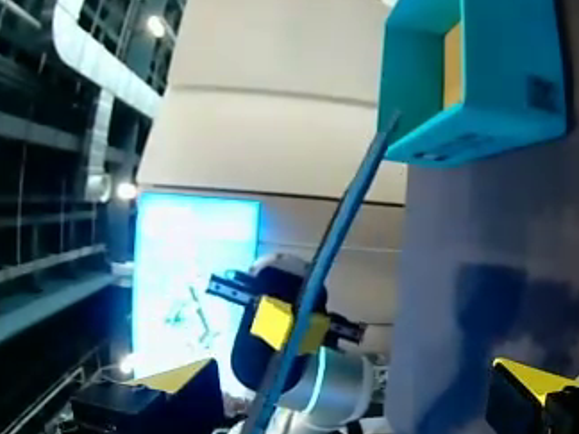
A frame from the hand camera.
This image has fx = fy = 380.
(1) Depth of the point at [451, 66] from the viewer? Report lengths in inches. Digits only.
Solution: 25.8
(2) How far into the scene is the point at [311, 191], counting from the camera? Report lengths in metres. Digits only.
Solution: 1.979
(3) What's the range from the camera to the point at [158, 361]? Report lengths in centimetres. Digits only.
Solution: 180.3
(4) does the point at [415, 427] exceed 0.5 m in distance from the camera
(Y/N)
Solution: Y
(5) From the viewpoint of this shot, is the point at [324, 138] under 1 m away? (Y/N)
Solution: N
